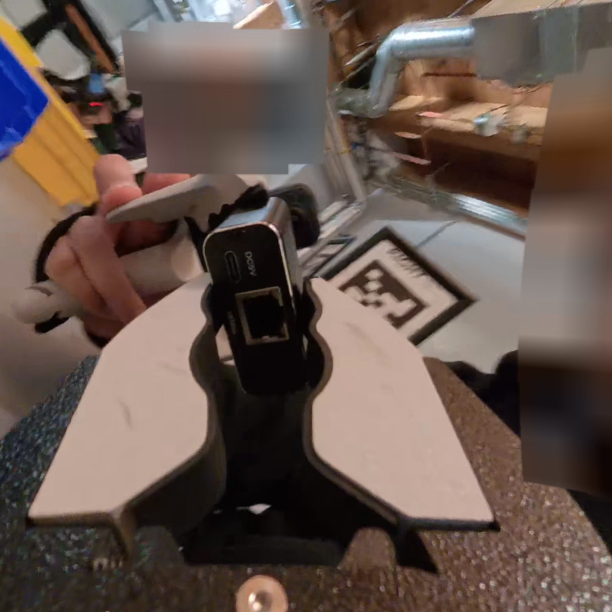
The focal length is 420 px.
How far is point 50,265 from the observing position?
201mm

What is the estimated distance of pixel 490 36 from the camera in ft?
7.194

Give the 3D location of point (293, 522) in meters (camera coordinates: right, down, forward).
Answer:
(-0.013, 0.184, 0.348)

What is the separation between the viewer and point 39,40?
7.354 ft

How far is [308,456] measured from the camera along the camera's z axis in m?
0.071

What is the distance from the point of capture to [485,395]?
1.451 ft

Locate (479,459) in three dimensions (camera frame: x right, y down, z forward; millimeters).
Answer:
(28, 26, 73)

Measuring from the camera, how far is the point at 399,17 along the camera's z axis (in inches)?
145.90

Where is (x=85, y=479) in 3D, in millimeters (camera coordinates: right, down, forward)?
(-36, 28, 63)

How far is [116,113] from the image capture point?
116.0 centimetres

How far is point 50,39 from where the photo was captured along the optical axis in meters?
4.484

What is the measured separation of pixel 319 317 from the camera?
0.106 metres
